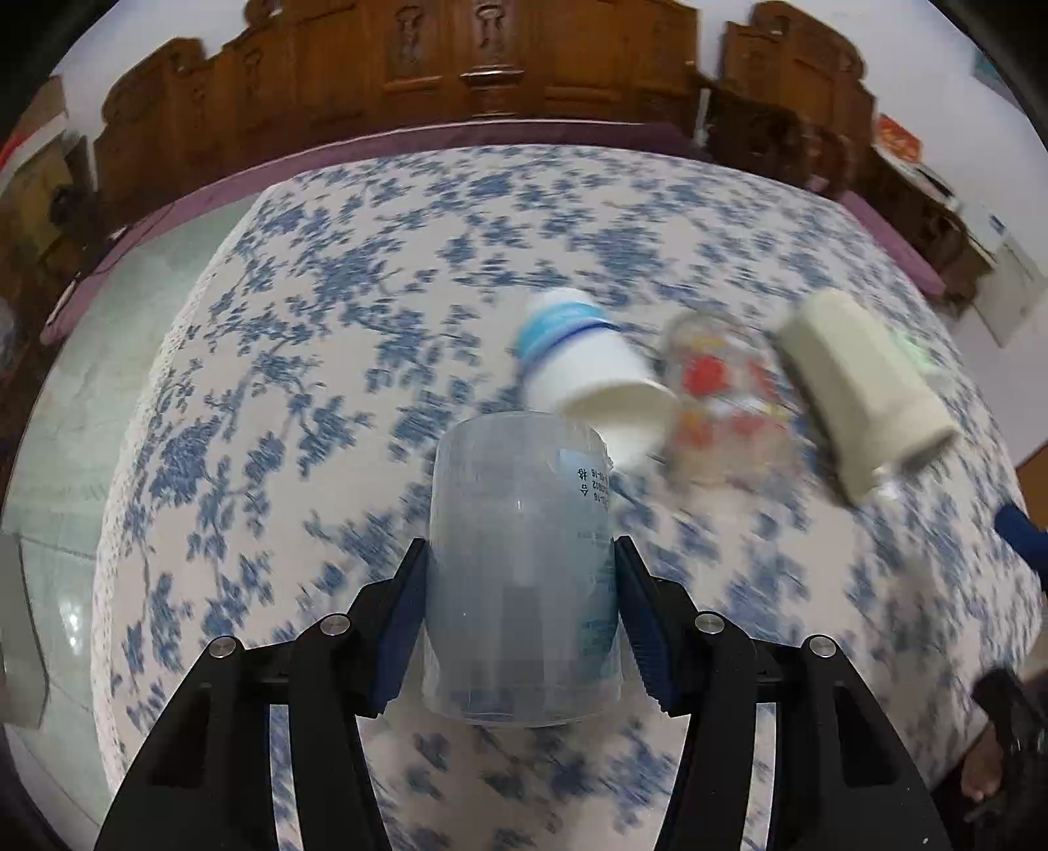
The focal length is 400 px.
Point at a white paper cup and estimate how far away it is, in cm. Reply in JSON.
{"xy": [580, 370], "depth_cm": 16.3}
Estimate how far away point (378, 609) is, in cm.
8.3
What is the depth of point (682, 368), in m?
0.194
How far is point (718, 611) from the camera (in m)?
0.174
